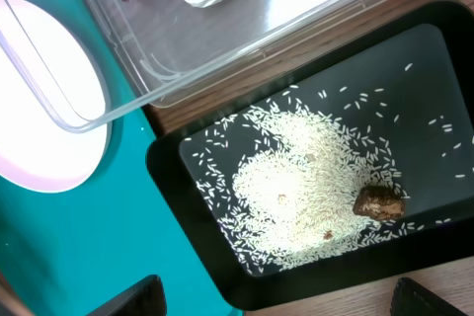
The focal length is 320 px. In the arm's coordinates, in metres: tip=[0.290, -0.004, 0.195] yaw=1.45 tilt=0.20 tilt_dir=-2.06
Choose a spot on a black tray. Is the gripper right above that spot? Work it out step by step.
Black tray: at (444, 88)
Going straight down, the gripper lands at: (320, 137)
Gap right in the image ≈ 0.094 m
Gap up in the image ≈ 0.045 m
Image right, in the arm's axes = (cos(yaw), sin(yaw)) = (cos(1.45), sin(1.45)) = (0.121, 0.993)
Image up, in the arm's axes = (-sin(yaw), cos(yaw)) = (-0.993, 0.121)
Move = gap right × image right + gap up × image up = 0.094 × (0.121, 0.993) + 0.045 × (-0.993, 0.121) = (-0.033, 0.099) m
Target = tip + move = (0.290, -0.004) + (-0.033, 0.099) = (0.257, 0.095) m
Length of the move = √((-0.033)² + 0.099²) = 0.104 m
Lined up (within 0.02 m)? 0.104 ≥ 0.02, so no
